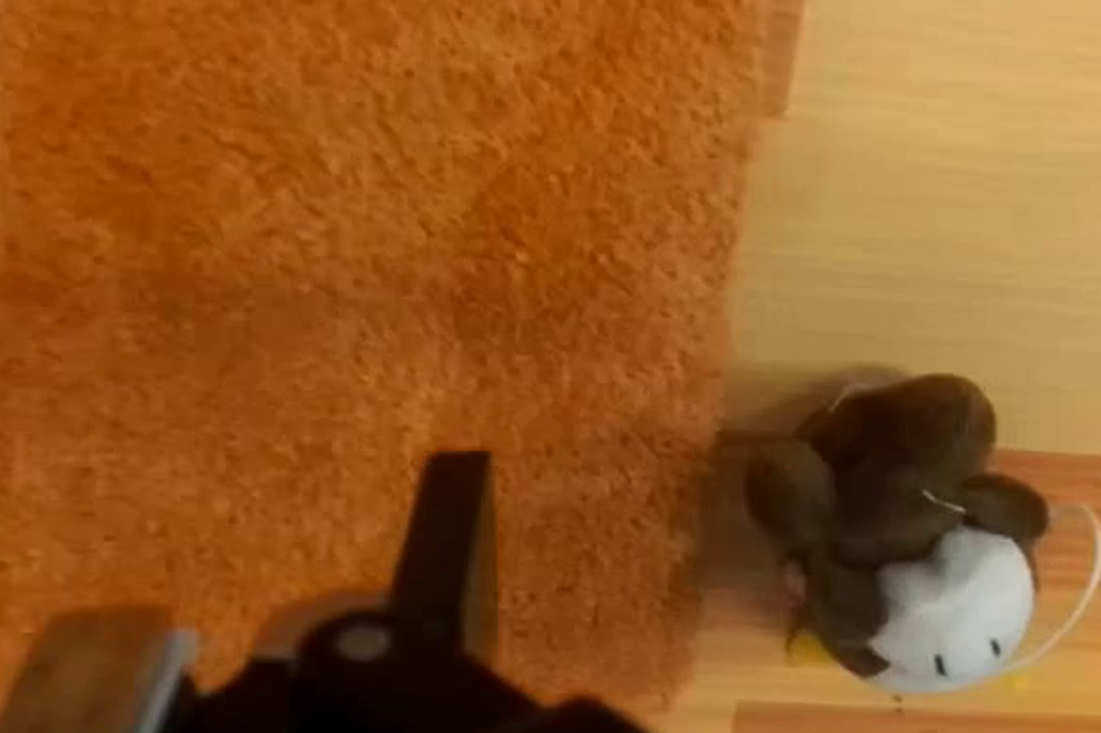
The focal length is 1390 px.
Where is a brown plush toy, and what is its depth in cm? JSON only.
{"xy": [872, 483], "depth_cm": 24.4}
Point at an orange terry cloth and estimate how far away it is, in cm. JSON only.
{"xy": [234, 0], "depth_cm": 21.8}
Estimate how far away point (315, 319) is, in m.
0.239
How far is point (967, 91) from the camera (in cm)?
24.5
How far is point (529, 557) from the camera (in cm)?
26.0
